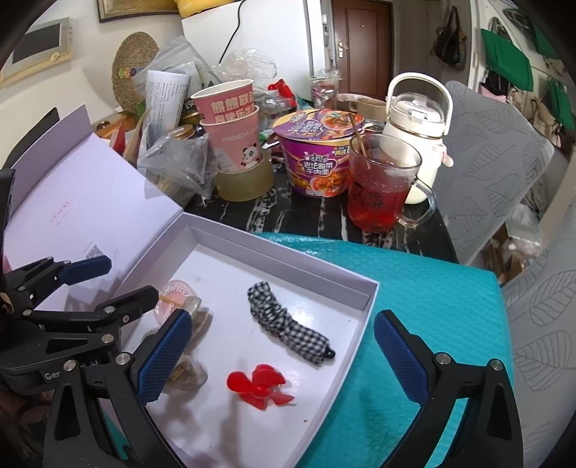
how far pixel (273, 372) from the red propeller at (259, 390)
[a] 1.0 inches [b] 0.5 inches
[a] 1.0 inches
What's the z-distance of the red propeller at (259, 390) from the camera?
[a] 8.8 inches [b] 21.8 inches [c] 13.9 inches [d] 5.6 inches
[d] 5.6 inches
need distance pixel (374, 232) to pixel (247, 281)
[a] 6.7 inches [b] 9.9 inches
[a] 6.7 inches
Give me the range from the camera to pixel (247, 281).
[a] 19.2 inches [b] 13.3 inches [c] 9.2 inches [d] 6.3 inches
[c] 9.2 inches
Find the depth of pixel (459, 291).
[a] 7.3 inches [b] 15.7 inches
[a] 7.3 inches
